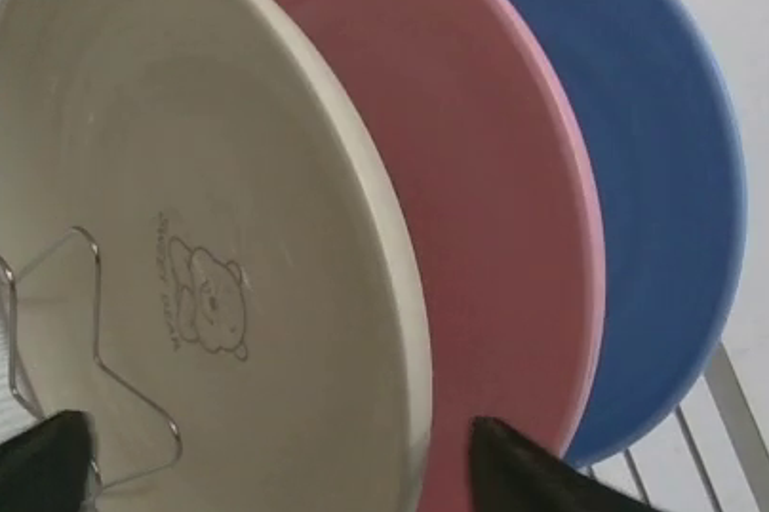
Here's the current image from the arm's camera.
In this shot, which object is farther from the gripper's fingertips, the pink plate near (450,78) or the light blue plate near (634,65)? The light blue plate
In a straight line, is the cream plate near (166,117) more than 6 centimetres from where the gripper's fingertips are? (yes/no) Yes
